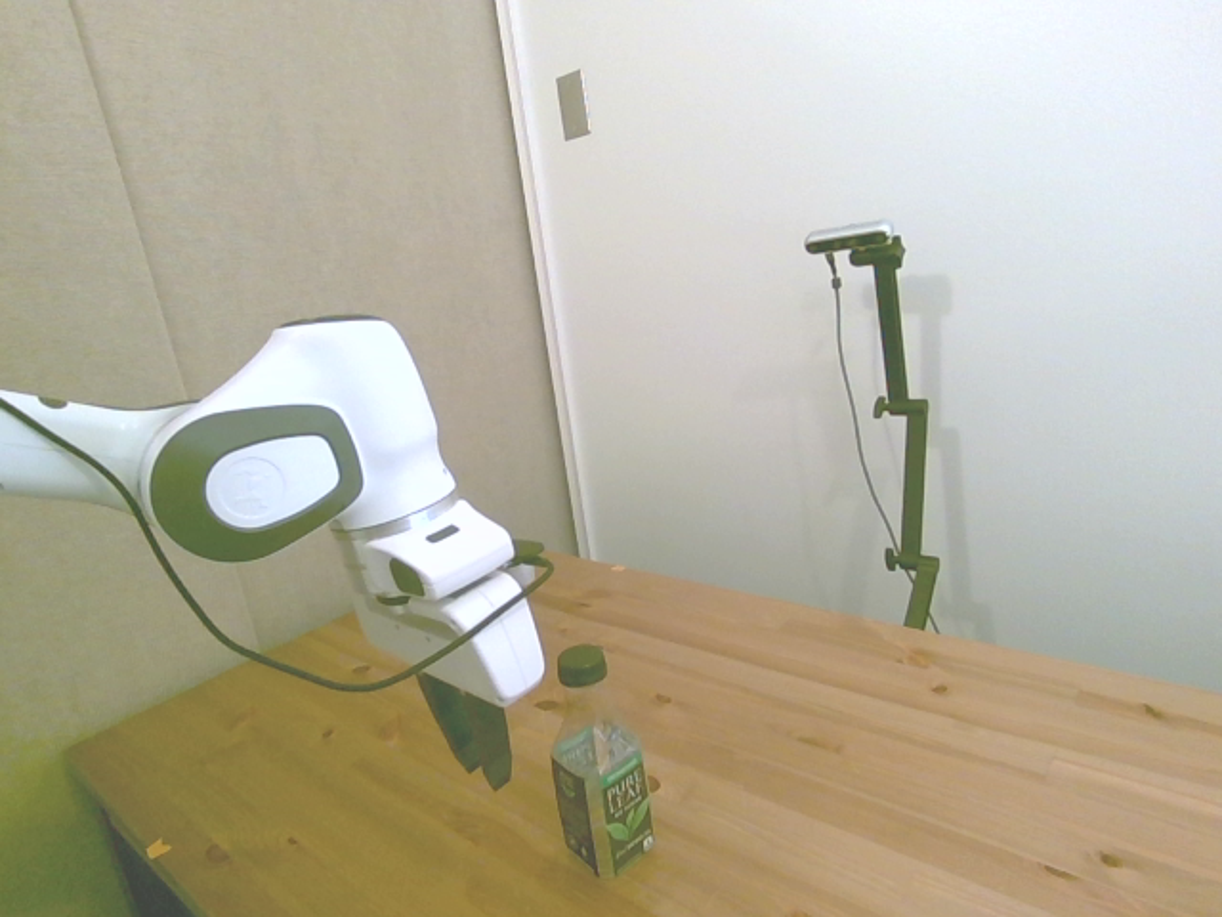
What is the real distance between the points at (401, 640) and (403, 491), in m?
0.135
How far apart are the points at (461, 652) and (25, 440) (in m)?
0.286
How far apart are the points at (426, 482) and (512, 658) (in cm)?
12.5
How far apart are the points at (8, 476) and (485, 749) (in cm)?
34.0
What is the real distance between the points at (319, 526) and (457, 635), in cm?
11.2
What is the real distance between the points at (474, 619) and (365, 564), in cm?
8.8
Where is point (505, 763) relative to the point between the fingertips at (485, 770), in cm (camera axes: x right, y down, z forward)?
1.8, -1.6, -2.6
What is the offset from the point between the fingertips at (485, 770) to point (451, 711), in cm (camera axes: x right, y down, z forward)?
-2.7, -4.4, 0.4
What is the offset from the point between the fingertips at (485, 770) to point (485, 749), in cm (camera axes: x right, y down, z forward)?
0.7, -3.2, -4.2
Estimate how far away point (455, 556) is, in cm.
45.8
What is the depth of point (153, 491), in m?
0.409
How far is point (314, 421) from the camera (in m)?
0.430
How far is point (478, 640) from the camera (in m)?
0.452
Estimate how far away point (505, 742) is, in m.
0.540
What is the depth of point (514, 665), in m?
0.465
